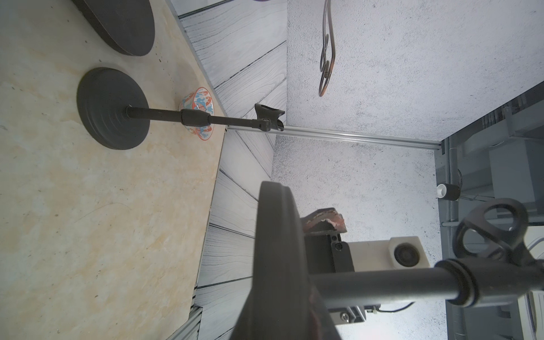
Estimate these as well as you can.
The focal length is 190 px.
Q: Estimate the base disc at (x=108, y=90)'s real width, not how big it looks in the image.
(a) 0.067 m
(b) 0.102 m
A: b
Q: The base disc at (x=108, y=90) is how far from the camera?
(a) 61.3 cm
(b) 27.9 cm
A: b
